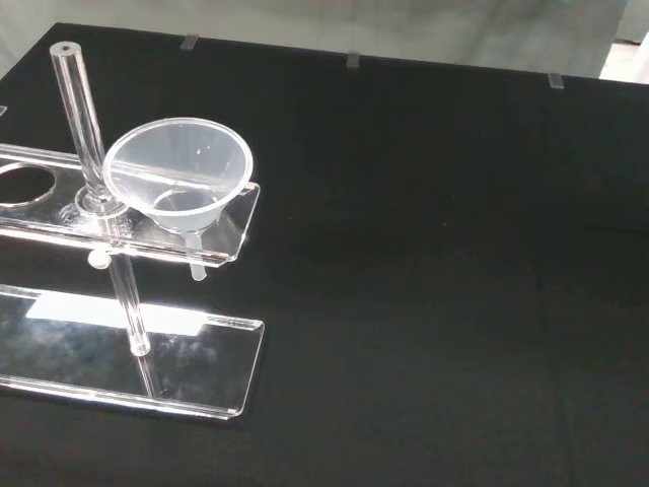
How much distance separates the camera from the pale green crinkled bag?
No pale green crinkled bag in view.
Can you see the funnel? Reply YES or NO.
YES.
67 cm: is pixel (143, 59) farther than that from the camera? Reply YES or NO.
YES.
